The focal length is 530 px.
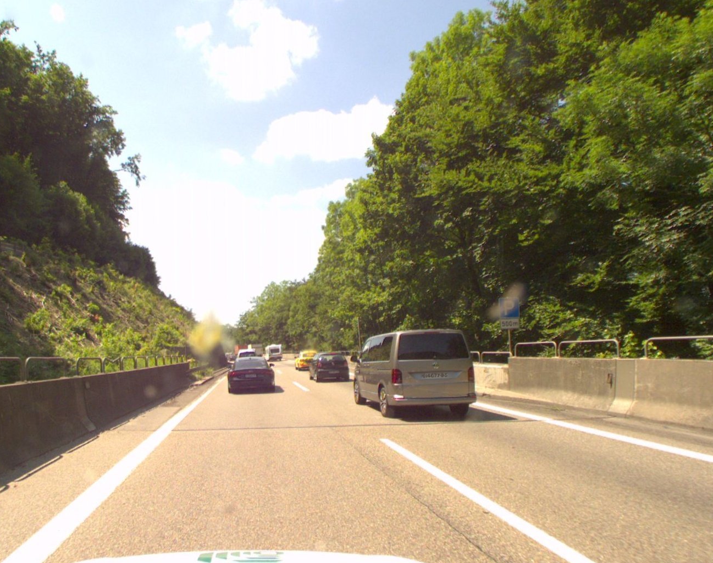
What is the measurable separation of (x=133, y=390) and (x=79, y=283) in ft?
116

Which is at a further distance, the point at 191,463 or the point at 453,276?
the point at 453,276

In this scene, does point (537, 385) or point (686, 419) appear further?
point (537, 385)

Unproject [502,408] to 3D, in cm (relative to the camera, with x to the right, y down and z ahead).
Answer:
(340, 313, 1404)

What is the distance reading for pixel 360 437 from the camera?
31.3 ft

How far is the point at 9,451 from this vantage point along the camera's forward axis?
20.6 feet

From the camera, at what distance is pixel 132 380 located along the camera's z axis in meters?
14.8

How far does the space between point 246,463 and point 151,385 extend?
1182cm

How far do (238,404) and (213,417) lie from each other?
3257 millimetres

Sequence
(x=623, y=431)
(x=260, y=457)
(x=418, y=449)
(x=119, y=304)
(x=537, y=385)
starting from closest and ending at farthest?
(x=260, y=457) → (x=418, y=449) → (x=623, y=431) → (x=537, y=385) → (x=119, y=304)

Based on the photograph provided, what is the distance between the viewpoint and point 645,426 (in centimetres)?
1092

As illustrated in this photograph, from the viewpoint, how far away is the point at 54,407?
8360 mm

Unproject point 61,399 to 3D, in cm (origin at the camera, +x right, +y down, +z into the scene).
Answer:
(-542, 208, 871)

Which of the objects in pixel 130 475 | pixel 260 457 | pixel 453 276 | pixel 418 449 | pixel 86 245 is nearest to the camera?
pixel 130 475

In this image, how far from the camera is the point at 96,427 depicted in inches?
396

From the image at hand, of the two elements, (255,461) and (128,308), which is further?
(128,308)

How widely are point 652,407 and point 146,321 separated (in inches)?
1764

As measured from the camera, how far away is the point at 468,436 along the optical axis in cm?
966

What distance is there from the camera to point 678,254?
729 inches

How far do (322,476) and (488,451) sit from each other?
3017 millimetres

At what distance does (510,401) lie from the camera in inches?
617

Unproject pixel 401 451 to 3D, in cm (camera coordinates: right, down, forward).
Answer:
(61, 254, 821)

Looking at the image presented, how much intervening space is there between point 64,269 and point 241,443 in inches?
1724
